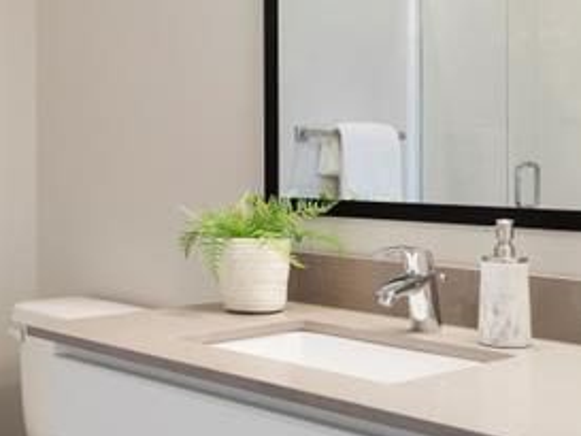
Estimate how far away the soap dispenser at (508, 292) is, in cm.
145.4
